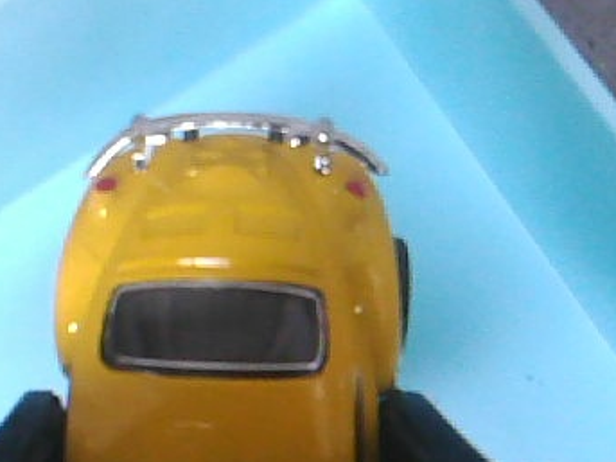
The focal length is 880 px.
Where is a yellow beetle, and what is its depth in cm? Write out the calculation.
Position in the image: (232, 290)
Edges: (69, 415), (376, 415)
Span in pixels = 376 - 69 = 307 px
Real span ≈ 3.6 cm
Distance from the camera = focal length · real span / span in pixels = 880 · 3.6 / 307 = 10.3 cm
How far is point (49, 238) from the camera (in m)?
0.308
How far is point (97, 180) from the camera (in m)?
0.120
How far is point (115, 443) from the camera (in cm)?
9.7
